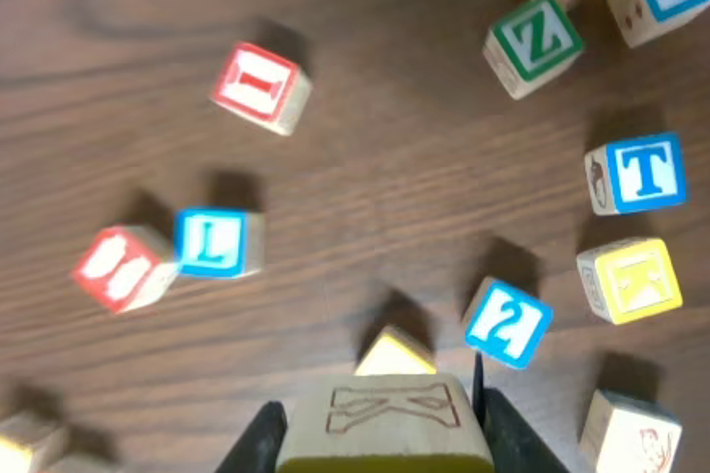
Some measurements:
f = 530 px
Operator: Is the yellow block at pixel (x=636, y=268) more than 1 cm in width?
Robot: Yes.
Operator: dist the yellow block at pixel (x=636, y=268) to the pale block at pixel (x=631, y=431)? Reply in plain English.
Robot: Straight-line distance, the yellow block at pixel (x=636, y=268) to the pale block at pixel (x=631, y=431): 7.1 cm.
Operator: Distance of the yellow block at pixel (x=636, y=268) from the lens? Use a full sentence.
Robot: From where the picture was taken, the yellow block at pixel (x=636, y=268) is about 22.2 cm away.
